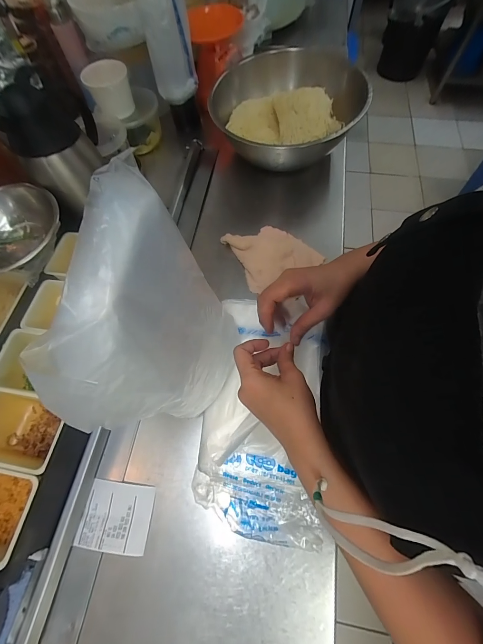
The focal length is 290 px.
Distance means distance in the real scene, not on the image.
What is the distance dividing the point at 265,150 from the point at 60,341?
504mm

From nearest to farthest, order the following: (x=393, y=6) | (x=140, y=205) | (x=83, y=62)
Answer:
(x=140, y=205) → (x=83, y=62) → (x=393, y=6)

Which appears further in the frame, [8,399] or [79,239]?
[8,399]

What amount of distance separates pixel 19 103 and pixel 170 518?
62.4cm

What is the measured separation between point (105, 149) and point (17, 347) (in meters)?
0.413

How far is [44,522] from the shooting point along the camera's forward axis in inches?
15.50

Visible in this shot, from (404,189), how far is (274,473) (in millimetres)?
1739

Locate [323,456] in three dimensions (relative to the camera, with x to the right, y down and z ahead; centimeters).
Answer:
(7.5, 12.3, 27.7)

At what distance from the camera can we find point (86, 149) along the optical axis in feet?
1.554

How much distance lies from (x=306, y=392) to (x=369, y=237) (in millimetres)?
1496

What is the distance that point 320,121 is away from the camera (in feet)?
1.812

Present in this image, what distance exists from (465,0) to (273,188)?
2.167 metres

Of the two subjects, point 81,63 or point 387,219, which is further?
point 387,219

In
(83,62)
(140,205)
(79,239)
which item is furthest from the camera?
(83,62)

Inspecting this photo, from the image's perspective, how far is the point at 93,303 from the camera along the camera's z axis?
0.197 meters

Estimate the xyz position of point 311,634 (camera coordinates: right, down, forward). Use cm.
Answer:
(8.0, 36.0, 36.5)

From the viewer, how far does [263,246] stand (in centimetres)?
53.6

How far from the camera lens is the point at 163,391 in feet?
0.913

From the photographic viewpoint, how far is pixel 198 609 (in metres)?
0.382

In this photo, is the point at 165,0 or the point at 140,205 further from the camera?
the point at 165,0

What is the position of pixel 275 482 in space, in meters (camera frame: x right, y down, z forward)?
(0.044, 0.212, 0.405)

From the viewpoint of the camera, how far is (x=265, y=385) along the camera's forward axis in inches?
12.01

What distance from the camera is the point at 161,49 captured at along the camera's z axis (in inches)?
21.05
